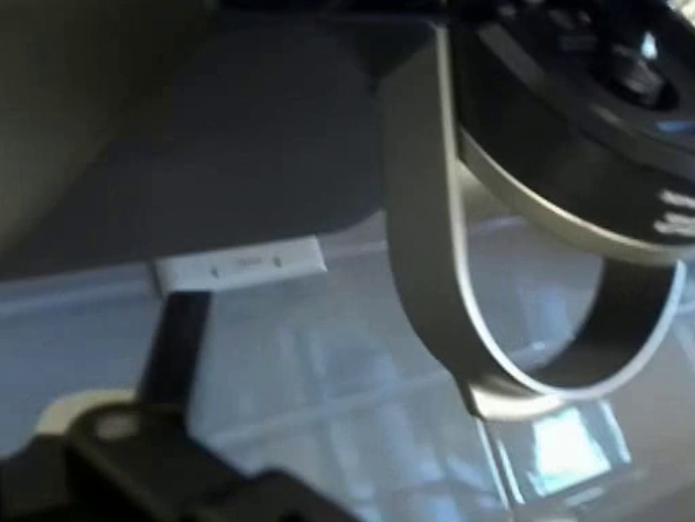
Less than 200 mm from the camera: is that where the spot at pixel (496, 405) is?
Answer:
Nope
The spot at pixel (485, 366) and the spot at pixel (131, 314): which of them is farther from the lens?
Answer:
the spot at pixel (131, 314)
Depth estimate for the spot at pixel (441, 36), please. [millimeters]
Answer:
About 307 mm from the camera.
